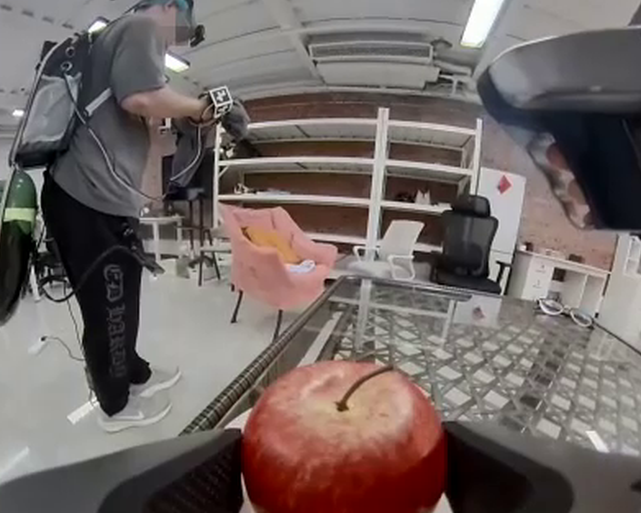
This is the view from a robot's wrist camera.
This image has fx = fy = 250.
How much distance separates the camera from the person at x=113, y=189? No need to be exact.
2 feet.
Find the depth of the spot at x=328, y=259. No need to be exact.
5 feet.
Can you measure the apple at x=343, y=458 to the person at x=113, y=189? No need to be exact.
3 feet.
Give the range difference of the spot at x=172, y=258 relative to the apple at x=343, y=458. No need to be exact.
11 feet.
